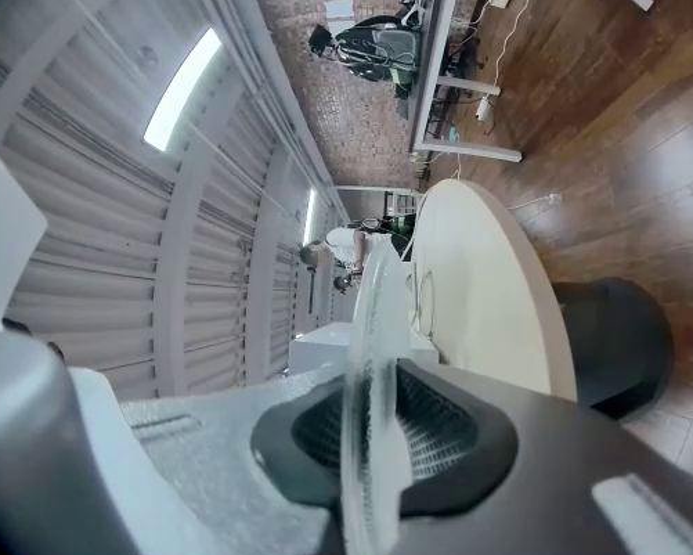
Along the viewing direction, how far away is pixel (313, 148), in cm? 374.0 centimeters
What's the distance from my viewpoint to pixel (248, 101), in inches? 92.9 inches
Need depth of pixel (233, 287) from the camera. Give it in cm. 285.0 centimeters
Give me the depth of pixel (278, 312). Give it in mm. 4149 millimeters
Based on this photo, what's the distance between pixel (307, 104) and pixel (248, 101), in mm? 889 millimeters
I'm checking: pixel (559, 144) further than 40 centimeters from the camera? yes
